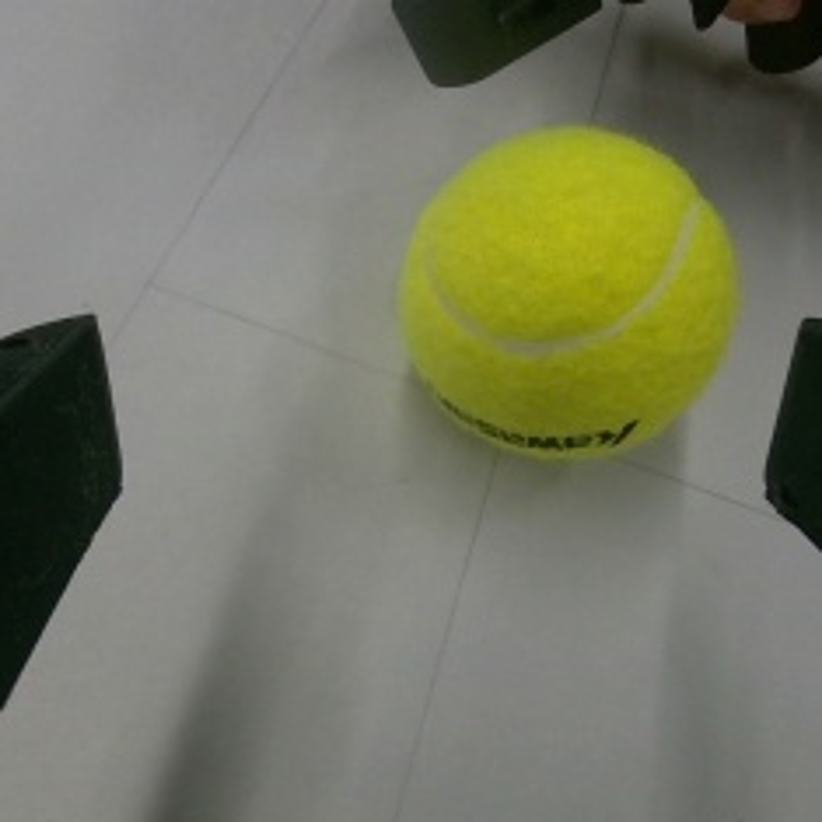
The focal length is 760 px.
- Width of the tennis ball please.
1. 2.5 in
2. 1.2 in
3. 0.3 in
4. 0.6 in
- 1. 2.5 in
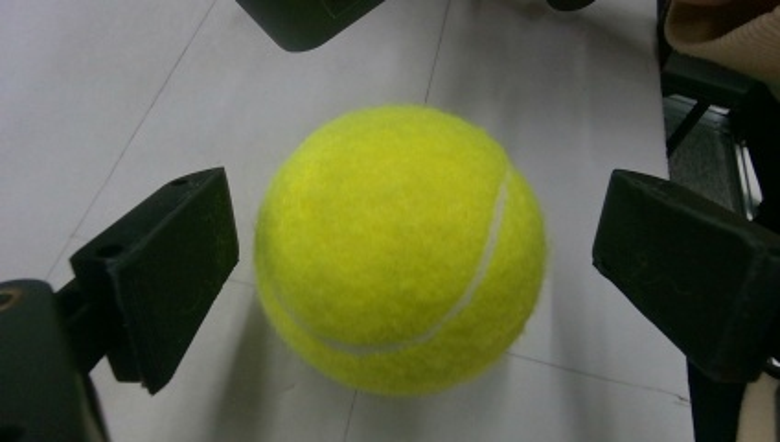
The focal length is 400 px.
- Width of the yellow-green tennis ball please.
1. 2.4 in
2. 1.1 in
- 1. 2.4 in
